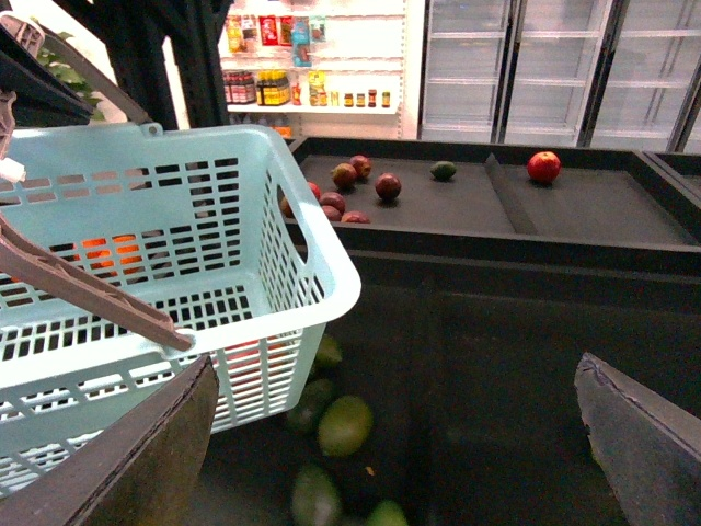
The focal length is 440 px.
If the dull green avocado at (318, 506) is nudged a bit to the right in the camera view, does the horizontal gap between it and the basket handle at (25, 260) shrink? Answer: no
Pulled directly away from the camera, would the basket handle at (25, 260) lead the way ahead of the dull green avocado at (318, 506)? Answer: no
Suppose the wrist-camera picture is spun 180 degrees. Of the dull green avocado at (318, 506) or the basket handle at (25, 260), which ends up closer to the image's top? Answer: the dull green avocado
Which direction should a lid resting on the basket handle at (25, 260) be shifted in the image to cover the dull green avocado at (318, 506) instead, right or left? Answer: right
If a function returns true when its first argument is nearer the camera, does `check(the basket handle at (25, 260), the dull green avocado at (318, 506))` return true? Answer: yes
